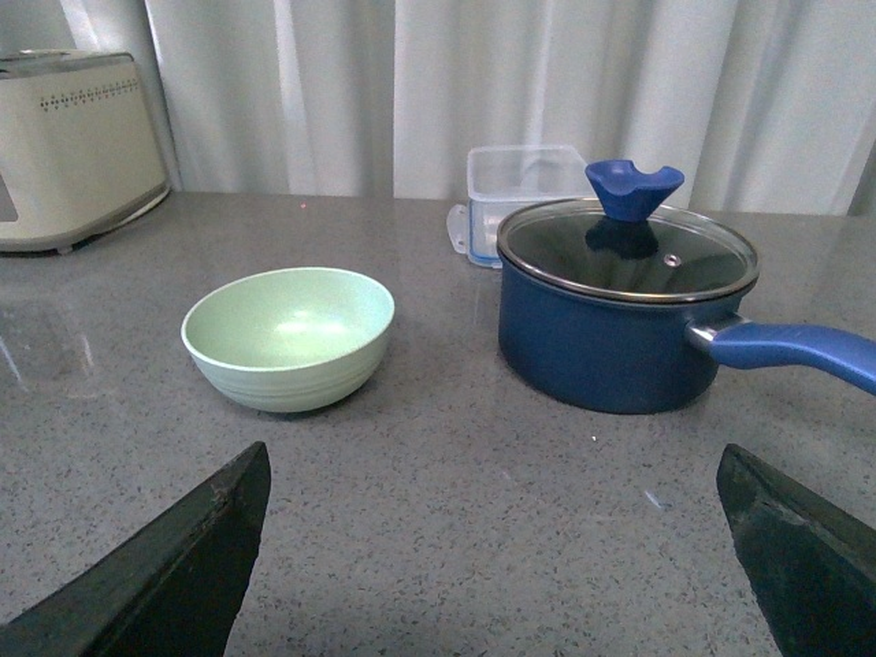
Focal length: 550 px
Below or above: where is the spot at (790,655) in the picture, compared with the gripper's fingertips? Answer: The spot at (790,655) appears below the gripper's fingertips in the picture.
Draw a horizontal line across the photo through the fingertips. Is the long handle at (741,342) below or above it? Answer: The long handle at (741,342) appears above the fingertips in the photo.
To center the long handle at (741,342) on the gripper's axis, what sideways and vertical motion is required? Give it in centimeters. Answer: The in-plane displacement from the gripper axis to the long handle at (741,342) amounts to 14.9 centimeters to the right and 7.5 centimeters down.
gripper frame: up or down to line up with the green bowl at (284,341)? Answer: To aim directly at the green bowl at (284,341), the end effector must shift, in its own frame, down.
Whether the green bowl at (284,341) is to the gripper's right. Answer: No
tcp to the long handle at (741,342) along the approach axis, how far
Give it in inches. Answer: Along the gripper's pointing direction, the long handle at (741,342) lies ahead of the fingertips by 6.5 inches.
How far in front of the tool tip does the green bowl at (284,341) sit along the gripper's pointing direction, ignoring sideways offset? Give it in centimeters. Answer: Along where the gripper points, the separation between its tips and the green bowl at (284,341) is 27.2 centimeters.
